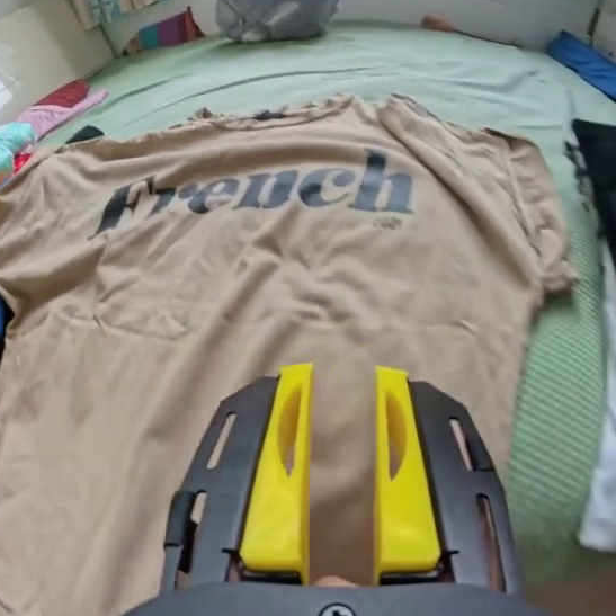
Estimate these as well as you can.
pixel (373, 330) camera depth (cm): 21.3
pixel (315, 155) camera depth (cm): 34.6
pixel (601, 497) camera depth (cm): 12.2
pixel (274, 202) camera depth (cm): 31.1
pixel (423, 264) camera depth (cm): 23.8
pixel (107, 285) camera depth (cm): 29.1
